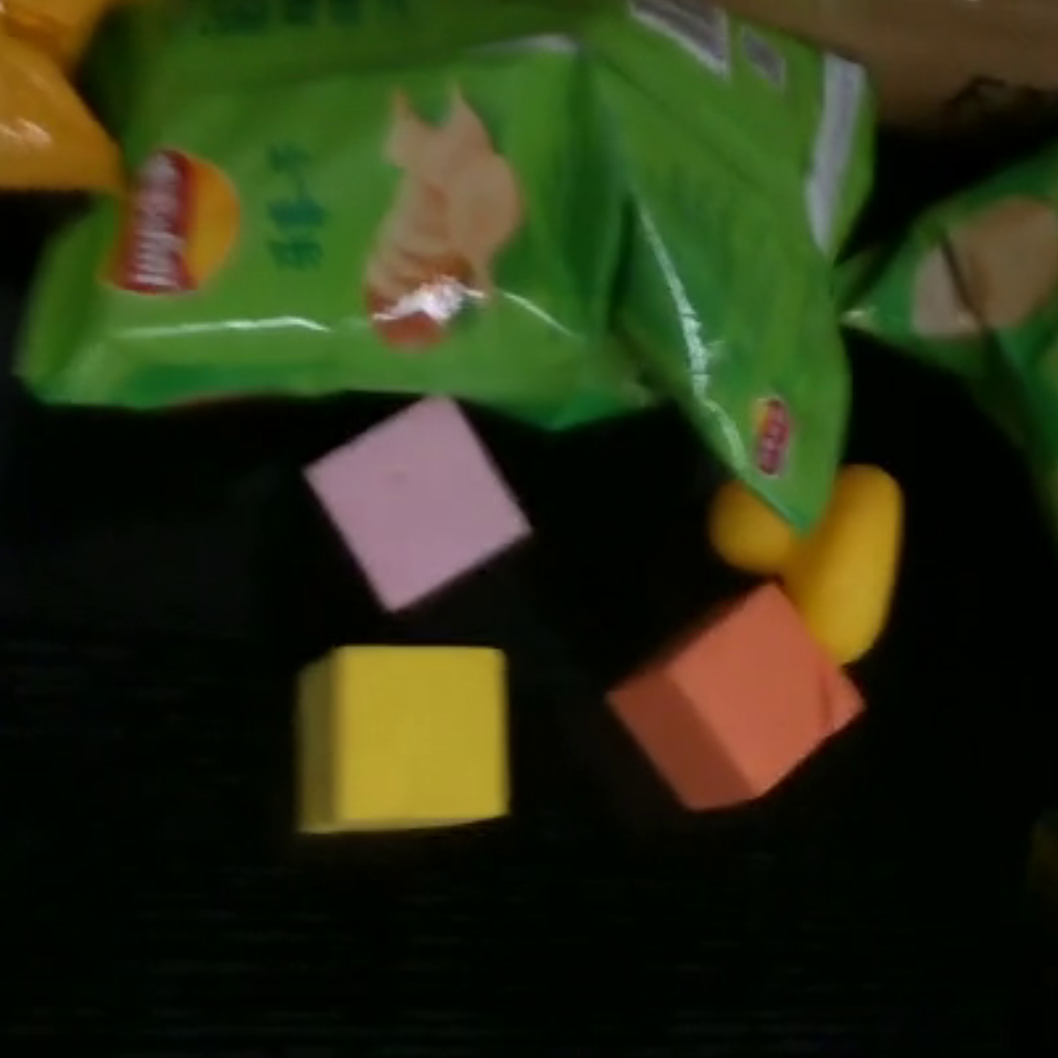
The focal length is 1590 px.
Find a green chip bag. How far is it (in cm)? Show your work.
Position in the image: (550, 199)
Edge pixels: (125, 155), (833, 271)
Span in pixels = √((833 − 125)² + (271 − 155)²) = 717 px
Real span ≈ 16.8 cm
Distance from the camera = focal length × real span / span in pixels = 1590 × 16.8 / 717 = 37.3 cm
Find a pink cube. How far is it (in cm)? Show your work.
Position in the image: (420, 507)
Edge pixels: (373, 427), (461, 574)
Span in pixels = √((461 − 373)² + (574 − 427)²) = 171 px
Real span ≈ 3.9 cm
Distance from the camera = focal length × real span / span in pixels = 1590 × 3.9 / 171 = 36.3 cm
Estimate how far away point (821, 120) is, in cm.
39.9
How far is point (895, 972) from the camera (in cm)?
39.4
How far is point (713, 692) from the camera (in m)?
0.365
